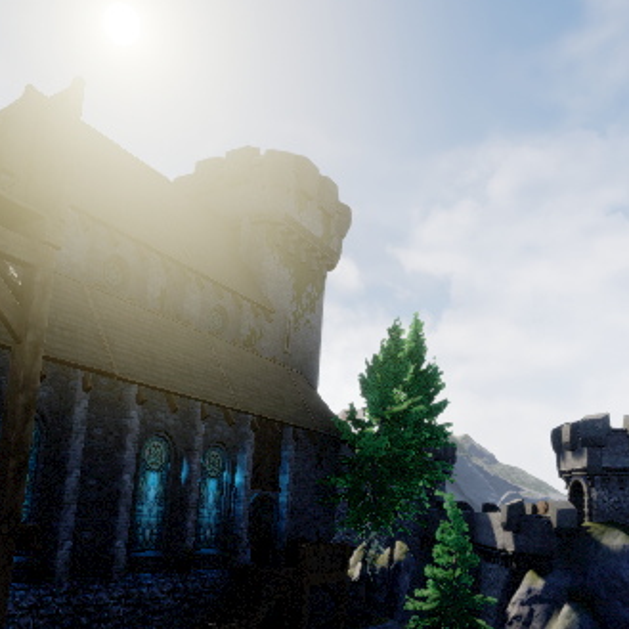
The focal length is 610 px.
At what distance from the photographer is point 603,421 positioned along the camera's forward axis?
40.0 metres

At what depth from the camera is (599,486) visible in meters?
39.6

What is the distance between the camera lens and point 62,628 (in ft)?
48.3

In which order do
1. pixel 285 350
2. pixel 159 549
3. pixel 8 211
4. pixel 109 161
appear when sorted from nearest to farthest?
1. pixel 8 211
2. pixel 159 549
3. pixel 109 161
4. pixel 285 350

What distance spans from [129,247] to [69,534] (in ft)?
38.1

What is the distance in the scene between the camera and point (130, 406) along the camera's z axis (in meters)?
18.2

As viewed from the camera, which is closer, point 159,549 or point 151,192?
point 159,549

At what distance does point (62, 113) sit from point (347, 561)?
1889 cm

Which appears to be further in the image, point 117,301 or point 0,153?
point 117,301

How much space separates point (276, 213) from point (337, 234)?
19.9ft

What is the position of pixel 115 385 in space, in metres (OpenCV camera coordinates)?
(-6.09, 2.20, 18.28)

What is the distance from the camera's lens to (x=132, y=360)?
18.9m

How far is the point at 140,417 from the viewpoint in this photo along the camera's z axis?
18943mm

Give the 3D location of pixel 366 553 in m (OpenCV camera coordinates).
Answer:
(2.21, 10.26, 25.03)

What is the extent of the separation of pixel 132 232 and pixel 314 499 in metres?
14.0

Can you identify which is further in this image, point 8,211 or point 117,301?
point 117,301

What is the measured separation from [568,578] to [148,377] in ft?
99.3

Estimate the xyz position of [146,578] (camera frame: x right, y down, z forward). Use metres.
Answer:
(-5.28, 8.25, 17.84)

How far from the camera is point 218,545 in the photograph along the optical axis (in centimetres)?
2141

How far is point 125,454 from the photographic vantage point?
17705 millimetres

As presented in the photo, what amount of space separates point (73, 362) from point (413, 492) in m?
14.8

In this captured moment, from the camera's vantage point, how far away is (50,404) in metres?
16.2

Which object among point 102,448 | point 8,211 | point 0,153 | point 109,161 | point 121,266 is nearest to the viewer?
point 8,211
